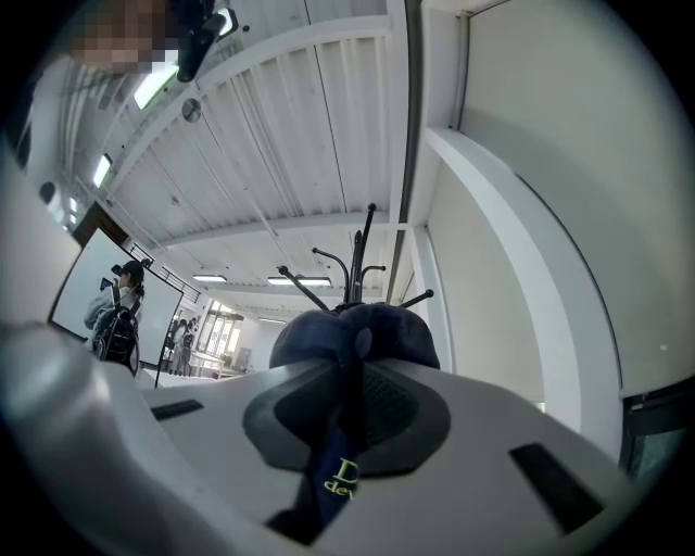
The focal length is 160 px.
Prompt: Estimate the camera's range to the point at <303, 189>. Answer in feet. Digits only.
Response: 5.5

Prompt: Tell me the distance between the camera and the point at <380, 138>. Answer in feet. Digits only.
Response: 3.8

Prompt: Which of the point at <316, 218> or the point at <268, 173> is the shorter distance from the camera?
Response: point at <268, 173>

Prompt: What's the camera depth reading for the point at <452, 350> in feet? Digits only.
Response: 3.0

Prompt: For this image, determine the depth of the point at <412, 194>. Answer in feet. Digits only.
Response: 4.6

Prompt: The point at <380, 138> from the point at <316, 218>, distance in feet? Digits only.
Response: 3.7

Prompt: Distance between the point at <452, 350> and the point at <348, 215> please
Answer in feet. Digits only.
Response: 5.6

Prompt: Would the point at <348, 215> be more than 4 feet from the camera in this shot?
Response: yes

